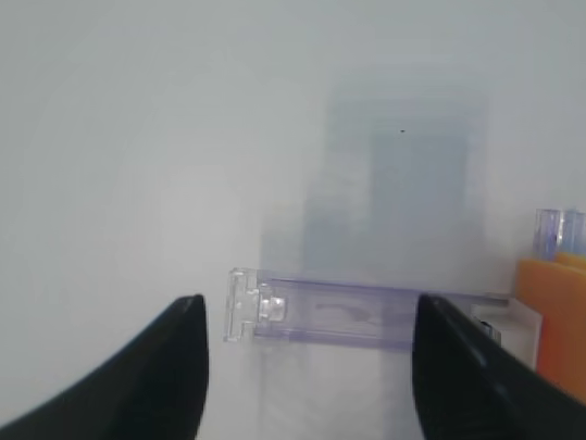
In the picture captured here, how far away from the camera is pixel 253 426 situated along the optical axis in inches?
11.90

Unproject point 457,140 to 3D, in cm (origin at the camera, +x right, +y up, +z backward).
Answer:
(9.0, 4.3, -28.8)

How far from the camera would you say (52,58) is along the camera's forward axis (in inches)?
11.40

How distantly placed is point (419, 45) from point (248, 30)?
9.3cm

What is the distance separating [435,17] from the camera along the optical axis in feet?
0.927

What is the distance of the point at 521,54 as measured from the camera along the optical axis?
0.283m

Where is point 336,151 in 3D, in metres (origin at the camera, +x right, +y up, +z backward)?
(0.024, 0.038, -0.290)

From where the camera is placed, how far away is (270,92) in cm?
28.8

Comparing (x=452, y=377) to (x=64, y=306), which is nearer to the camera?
(x=452, y=377)

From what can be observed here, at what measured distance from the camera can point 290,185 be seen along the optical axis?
29.2cm

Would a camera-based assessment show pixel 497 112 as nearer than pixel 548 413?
No

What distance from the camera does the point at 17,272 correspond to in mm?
297

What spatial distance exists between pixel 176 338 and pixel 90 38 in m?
0.242

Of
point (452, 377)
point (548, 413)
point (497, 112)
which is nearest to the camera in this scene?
point (548, 413)

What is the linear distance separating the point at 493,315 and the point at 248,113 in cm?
17.0

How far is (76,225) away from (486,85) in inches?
9.27

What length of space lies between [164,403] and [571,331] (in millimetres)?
189

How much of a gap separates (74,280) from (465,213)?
8.54 inches

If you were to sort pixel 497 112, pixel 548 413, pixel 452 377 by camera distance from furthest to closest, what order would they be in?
pixel 497 112, pixel 452 377, pixel 548 413

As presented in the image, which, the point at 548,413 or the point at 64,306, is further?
the point at 64,306

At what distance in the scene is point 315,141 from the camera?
29.0 cm

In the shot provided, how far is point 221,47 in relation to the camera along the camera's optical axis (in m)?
0.287

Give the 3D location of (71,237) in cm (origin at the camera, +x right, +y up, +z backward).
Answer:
(-12.0, -0.9, -29.6)
